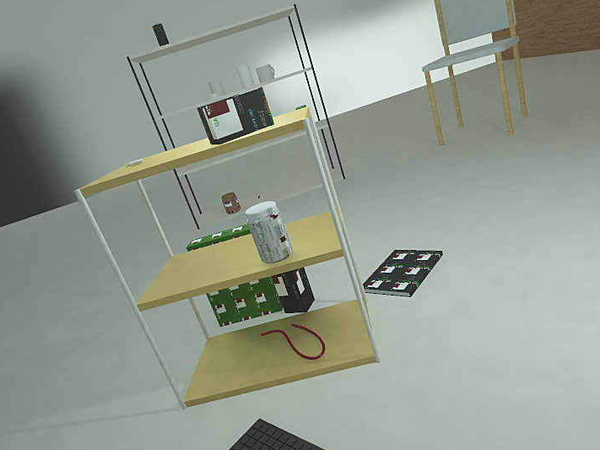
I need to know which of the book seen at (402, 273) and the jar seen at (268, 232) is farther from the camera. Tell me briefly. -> Looks like the book.
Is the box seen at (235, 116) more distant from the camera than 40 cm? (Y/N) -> Y
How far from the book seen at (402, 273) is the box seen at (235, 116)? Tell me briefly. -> Looks like 71 cm.
